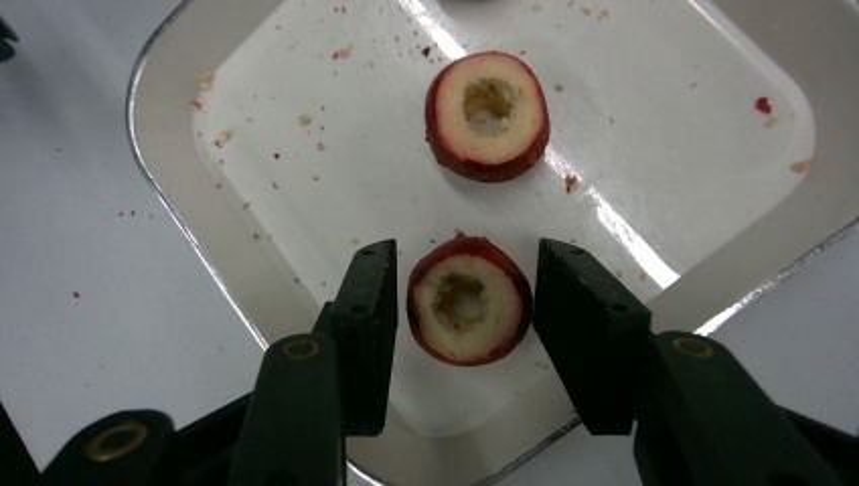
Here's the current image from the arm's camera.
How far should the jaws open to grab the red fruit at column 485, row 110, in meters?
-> 0.027 meters
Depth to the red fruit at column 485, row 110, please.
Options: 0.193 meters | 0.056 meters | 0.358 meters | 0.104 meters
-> 0.104 meters
